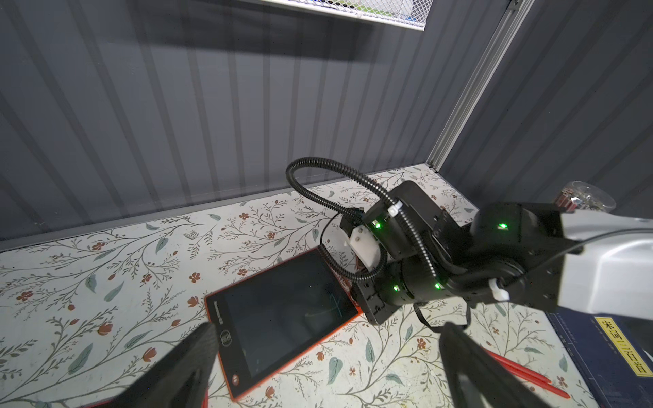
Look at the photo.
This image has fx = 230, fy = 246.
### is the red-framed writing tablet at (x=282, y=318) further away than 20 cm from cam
yep

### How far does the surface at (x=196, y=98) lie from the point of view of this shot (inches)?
15.1 in

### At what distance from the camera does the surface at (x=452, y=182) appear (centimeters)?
78.3 cm

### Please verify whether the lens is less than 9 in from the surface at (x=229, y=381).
nope

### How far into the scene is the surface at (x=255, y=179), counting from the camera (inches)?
21.3 in

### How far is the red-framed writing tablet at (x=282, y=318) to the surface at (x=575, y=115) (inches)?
28.2 in

